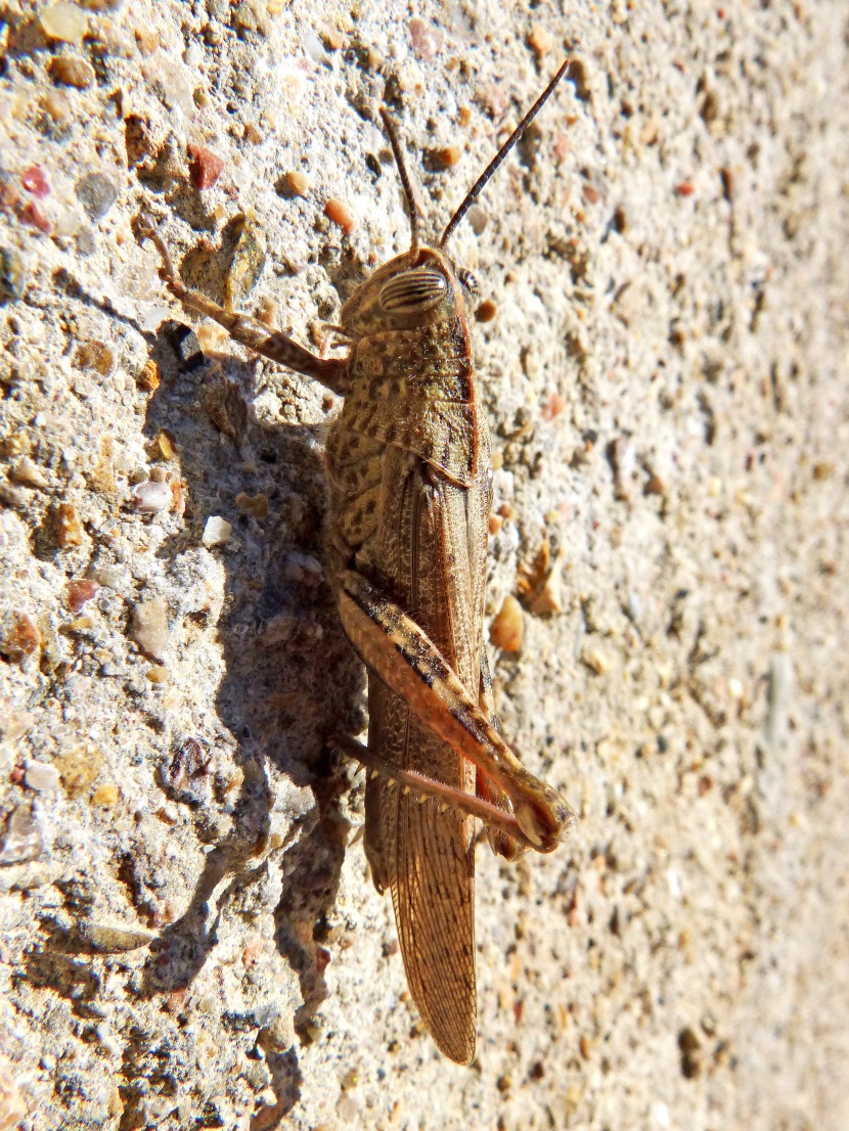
Between the grasshopper and point 633,295, the greater distance from the camera belongs to point 633,295.
The distance from the camera to the embedded pebble located at 246,262 comes out to 9.0 centimetres.
The actual distance between the grasshopper located at 419,597 and the embedded pebble located at 246,262 is close to 2.8 centimetres.
Point 633,295 lies at a distance from point 25,940 of about 8.2 centimetres.
Point 25,940 is at a depth of 7.5 centimetres.
The 3D distance between point 307,596 and point 44,587 comes to 2.1 centimetres.
